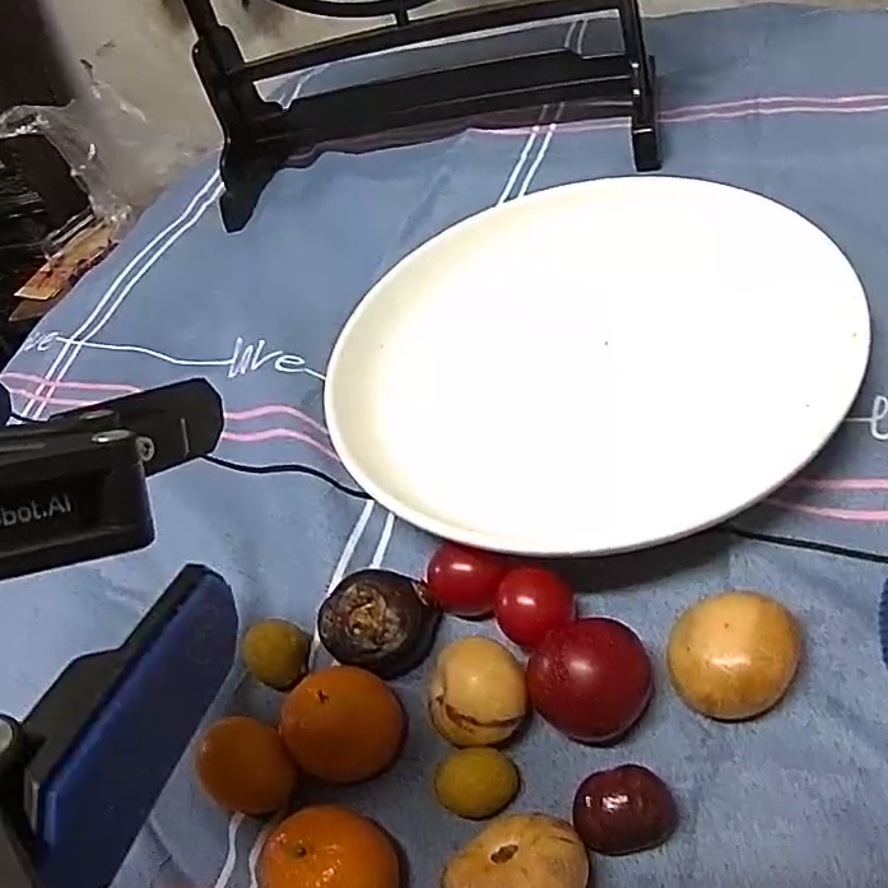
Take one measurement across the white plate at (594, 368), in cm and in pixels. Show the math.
Real span ≈ 24.8 cm
Opposite edges: (328, 421), (868, 313)
Span in the image = sqrt((868 - 328)^2 + (421 - 313)^2) = 551 px
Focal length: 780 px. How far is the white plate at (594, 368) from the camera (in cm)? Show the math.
Distance from the camera = focal length * real span / span in the image = 780 * 24.8 / 551 = 35.1 cm
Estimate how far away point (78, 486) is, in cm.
11.2
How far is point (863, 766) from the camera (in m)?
0.217
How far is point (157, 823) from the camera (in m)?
0.238
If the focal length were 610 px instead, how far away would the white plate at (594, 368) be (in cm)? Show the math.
Distance from the camera = focal length * real span / span in the image = 610 * 24.8 / 551 = 27.5 cm
